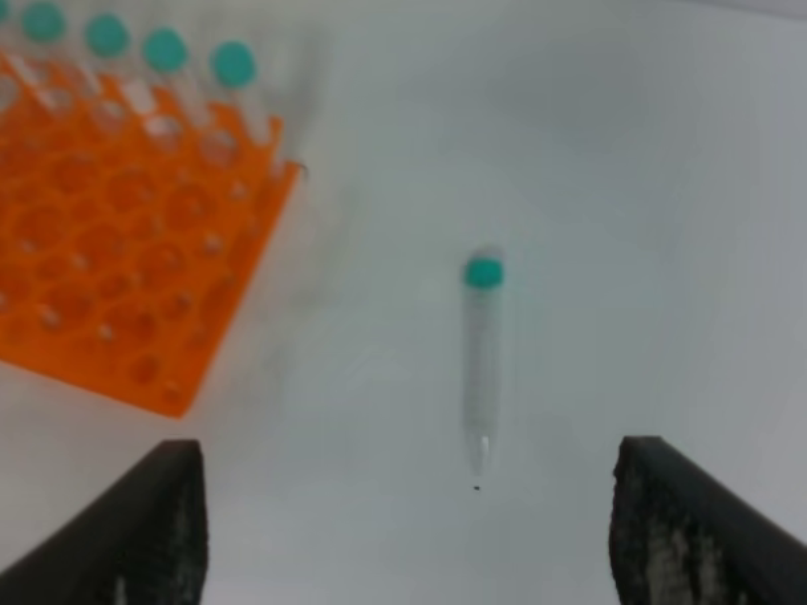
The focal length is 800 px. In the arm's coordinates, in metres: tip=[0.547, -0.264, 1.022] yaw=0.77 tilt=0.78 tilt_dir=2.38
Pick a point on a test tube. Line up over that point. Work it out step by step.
Test tube: at (482, 353)
Spot straight below the gripper: (416, 583)
Gap right in the picture ≈ 0.039 m
Gap up in the picture ≈ 0.117 m
Picture right, in the arm's axes = (cos(yaw), sin(yaw)) = (cos(0.77), sin(0.77)) = (0.718, 0.696)
Picture up, in the arm's axes = (-sin(yaw), cos(yaw)) = (-0.696, 0.718)
Move = gap right · picture right + gap up · picture up = 0.039 · (0.718, 0.696) + 0.117 · (-0.696, 0.718) = (-0.053, 0.111) m
Goal = tip + move = (0.547, -0.264) + (-0.053, 0.111) = (0.494, -0.153) m
Length of the move = √((-0.053)² + 0.111²) = 0.123 m
Lined up already (within 0.02 m)? 0.123 ≥ 0.02, so no
